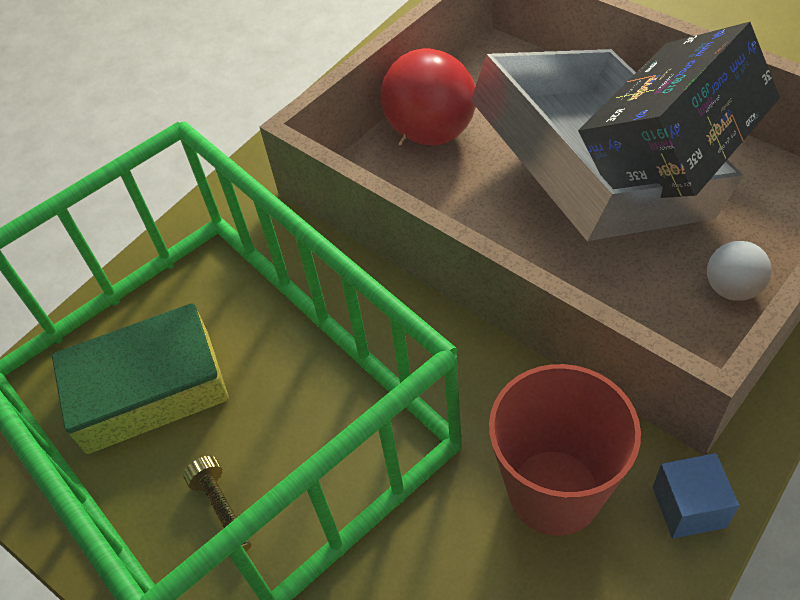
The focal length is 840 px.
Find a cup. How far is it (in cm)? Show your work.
Location: (562, 444)
Edge pixels: (544, 366), (593, 518)
Size in the image = sqrt((593 - 544)**2 + (518 - 366)**2) = 160 px
Real size ~ 9.4 cm
Distance from the camera = focal length * real size / size in the image = 840 * 9.4 / 160 = 49.4 cm
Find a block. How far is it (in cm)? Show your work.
Location: (695, 495)
Edge pixels: (682, 460), (709, 530)
Size in the image = sqrt((709 - 682)**2 + (530 - 460)**2) = 75 px
Real size ~ 4.6 cm
Distance from the camera = focal length * real size / size in the image = 840 * 4.6 / 75 = 51.5 cm
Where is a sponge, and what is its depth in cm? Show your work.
Location: (137, 378)
Edge pixels: (61, 406), (213, 351)
Size in the image = sqrt((213 - 61)**2 + (406 - 351)**2) = 162 px
Real size ~ 10.6 cm
Distance from the camera = focal length * real size / size in the image = 840 * 10.6 / 162 = 55.0 cm
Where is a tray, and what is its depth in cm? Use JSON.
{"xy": [558, 161], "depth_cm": 60.1}
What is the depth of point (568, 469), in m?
0.541
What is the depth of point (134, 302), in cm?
66.1
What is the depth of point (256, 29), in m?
1.965
